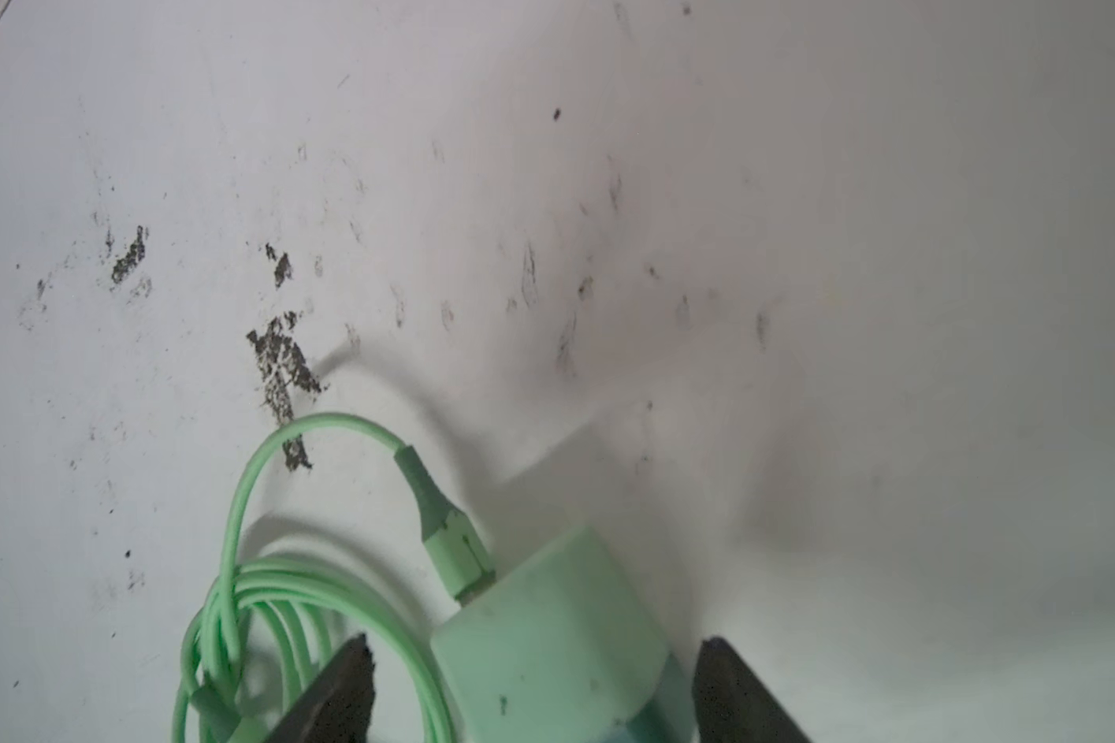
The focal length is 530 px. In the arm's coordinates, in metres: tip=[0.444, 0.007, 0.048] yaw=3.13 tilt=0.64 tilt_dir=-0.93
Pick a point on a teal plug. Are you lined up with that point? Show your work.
Teal plug: at (567, 685)
Going straight down, the gripper lands at: (556, 643)
Gap right in the picture ≈ 0.002 m
Gap up in the picture ≈ -0.007 m
Picture right, in the arm's axes = (cos(yaw), sin(yaw)) = (cos(3.13), sin(3.13)) = (-1.000, 0.012)
Picture up, in the arm's axes = (-sin(yaw), cos(yaw)) = (-0.012, -1.000)
Move = gap right × picture right + gap up × picture up = 0.002 × (-1.000, 0.012) + (-0.007) × (-0.012, -1.000) = (-0.002, 0.007) m
Target = tip + move = (0.444, 0.007) + (-0.002, 0.007) = (0.442, 0.014) m
Length of the move = √((-0.002)² + 0.007²) = 0.007 m
Lined up (within 0.02 m)? 0.007 < 0.02, so yes
